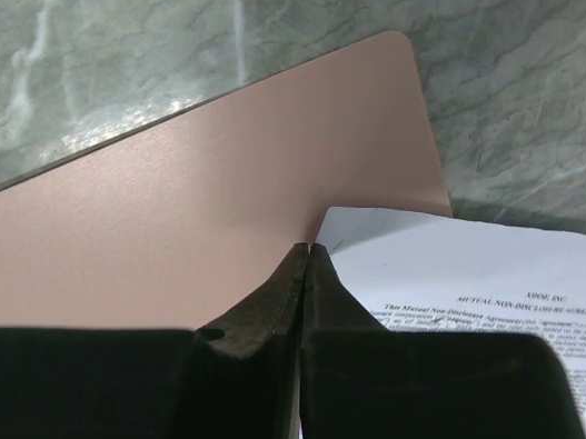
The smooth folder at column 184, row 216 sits 148 mm from the camera.
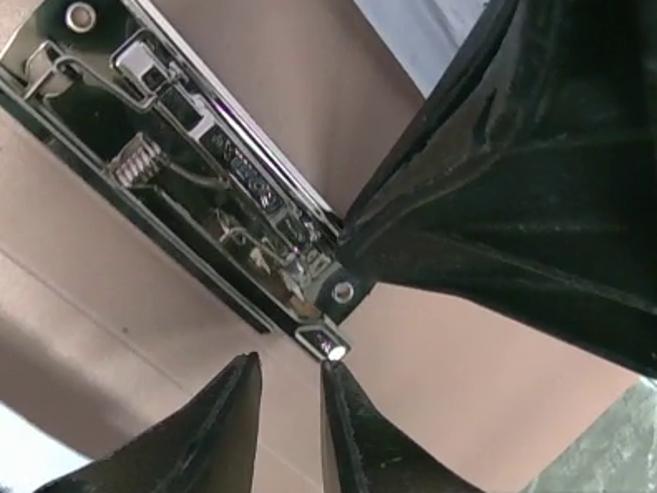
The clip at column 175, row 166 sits 143 mm from the camera.
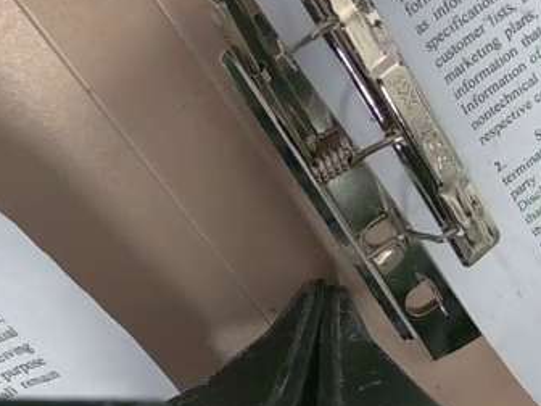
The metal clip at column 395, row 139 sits 132 mm from the camera.
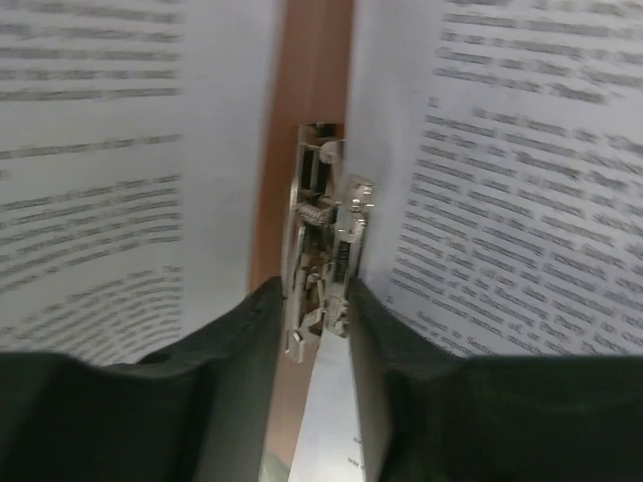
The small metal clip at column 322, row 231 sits 139 mm from the camera.
